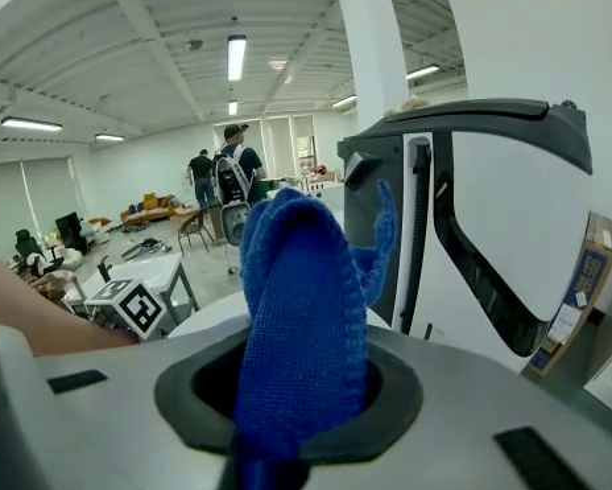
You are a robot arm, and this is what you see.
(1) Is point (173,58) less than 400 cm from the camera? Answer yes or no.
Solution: Yes
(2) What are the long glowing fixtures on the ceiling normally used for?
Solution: They are normally used to light up the room.
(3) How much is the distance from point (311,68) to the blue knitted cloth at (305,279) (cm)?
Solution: 408
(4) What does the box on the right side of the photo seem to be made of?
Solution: It seems to be made of brown cardboard.
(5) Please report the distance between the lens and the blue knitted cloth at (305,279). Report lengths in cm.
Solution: 8
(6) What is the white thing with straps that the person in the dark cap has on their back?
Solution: A backpack.
